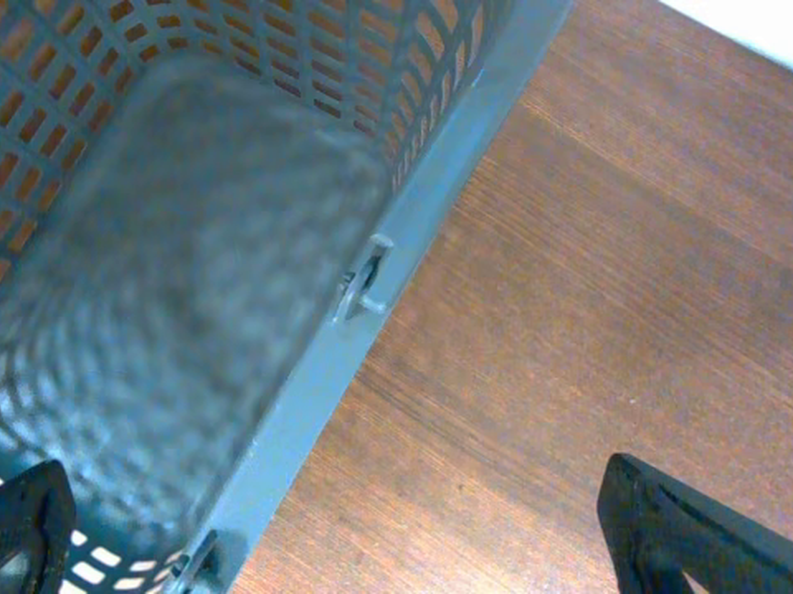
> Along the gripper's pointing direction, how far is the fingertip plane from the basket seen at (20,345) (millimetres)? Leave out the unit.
285
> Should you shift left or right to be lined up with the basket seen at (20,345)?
left
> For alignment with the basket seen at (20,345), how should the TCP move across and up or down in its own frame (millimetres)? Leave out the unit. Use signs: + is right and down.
-250, 144
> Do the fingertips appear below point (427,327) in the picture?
yes
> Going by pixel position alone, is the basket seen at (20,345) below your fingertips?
no
